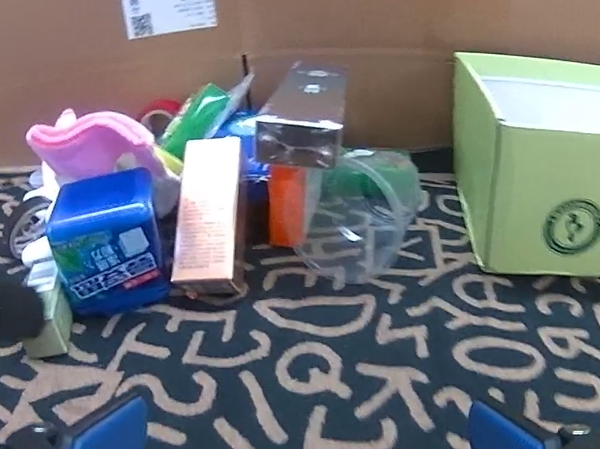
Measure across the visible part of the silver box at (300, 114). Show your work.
Actual span ≈ 4.0 cm
Edges: (260, 111), (344, 119)
Apparent span = √((344 - 260)² + (119 - 111)²) = 84 px
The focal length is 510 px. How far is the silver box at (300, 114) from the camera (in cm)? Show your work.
Distance from the camera = focal length × actual span / apparent span = 510 × 4.0 / 84 = 24.3 cm
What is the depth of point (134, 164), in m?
0.254
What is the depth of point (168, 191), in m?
0.277
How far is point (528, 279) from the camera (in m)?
0.267
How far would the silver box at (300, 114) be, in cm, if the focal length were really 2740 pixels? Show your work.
Distance from the camera = focal length × actual span / apparent span = 2740 × 4.0 / 84 = 130.5 cm
